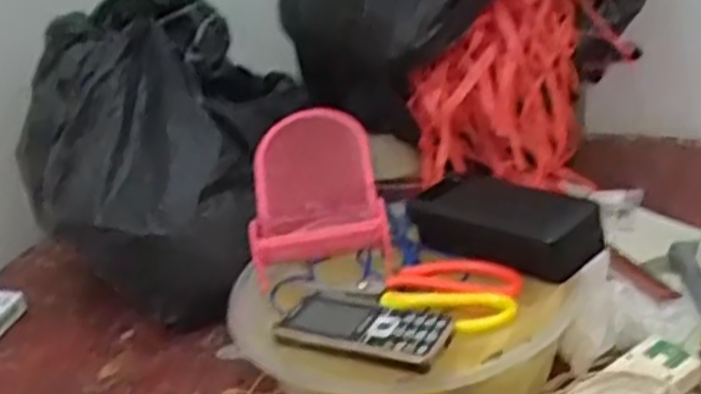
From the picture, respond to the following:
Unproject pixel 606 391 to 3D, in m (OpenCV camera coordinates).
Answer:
(0.192, 0.145, 0.616)

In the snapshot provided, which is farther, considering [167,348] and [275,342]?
[167,348]

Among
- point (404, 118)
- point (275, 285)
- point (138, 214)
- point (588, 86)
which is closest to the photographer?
point (275, 285)

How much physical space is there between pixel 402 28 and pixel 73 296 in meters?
0.441

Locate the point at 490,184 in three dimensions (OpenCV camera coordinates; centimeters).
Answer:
(12.0, -1.0, 71.1)

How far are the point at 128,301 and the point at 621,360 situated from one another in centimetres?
47.6

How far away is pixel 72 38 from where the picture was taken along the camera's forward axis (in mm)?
867

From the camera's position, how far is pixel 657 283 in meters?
0.751

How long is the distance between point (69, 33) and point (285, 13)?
24.1 centimetres

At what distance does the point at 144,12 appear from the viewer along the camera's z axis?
0.908 metres

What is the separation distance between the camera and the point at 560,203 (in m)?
0.664

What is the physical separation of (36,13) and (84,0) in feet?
0.321

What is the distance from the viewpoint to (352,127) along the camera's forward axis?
76.8cm

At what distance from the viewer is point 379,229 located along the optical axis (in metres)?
0.675

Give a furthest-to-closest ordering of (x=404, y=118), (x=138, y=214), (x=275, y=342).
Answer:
1. (x=404, y=118)
2. (x=138, y=214)
3. (x=275, y=342)

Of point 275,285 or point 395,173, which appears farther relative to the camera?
point 395,173

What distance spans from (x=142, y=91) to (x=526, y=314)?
0.434m

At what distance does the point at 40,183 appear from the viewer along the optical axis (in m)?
0.835

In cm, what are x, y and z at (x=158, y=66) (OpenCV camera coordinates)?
(-18.8, -12.8, 82.6)

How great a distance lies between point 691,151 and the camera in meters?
1.077

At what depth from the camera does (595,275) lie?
655 millimetres

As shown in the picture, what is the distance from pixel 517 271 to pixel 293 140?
0.245 m
